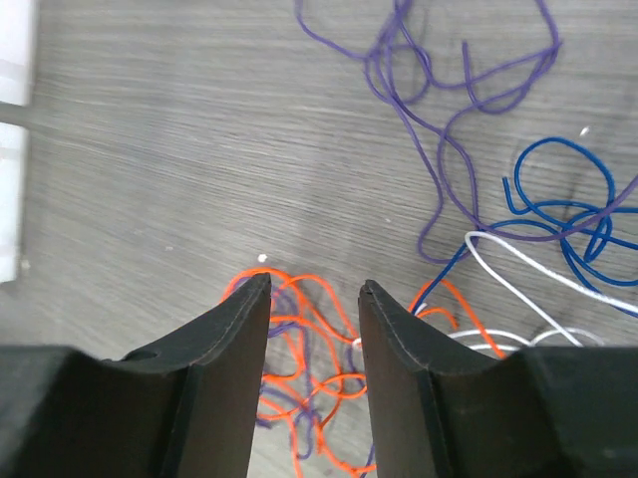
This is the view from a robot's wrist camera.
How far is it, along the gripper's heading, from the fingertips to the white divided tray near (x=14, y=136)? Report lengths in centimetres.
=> 20.5 centimeters
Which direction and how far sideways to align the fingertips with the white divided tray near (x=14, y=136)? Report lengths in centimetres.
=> Left 26.9 centimeters
